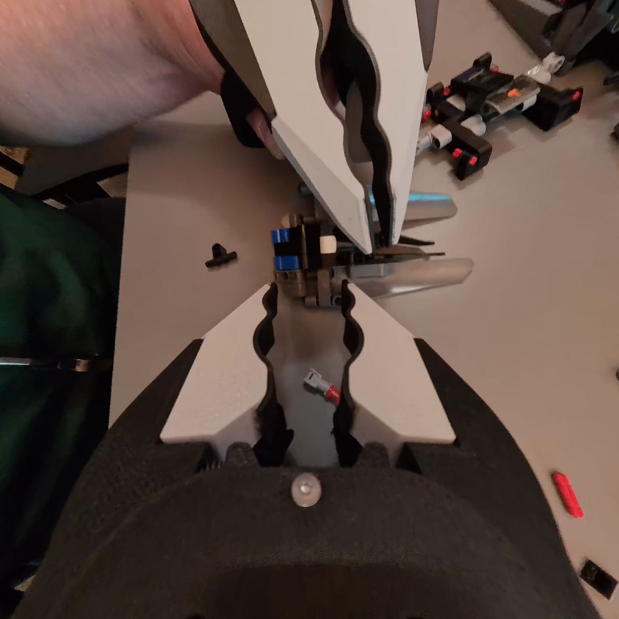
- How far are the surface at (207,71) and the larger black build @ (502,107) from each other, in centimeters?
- 17.0 cm
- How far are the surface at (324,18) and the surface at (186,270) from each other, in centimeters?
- 16.2 cm
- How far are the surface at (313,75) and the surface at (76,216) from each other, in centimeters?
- 40.7 cm
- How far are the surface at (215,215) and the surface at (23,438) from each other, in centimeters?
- 18.9 cm
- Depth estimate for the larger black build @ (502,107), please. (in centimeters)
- 14.5 cm
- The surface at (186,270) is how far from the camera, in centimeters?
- 19.8 cm
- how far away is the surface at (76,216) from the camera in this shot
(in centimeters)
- 34.9 cm
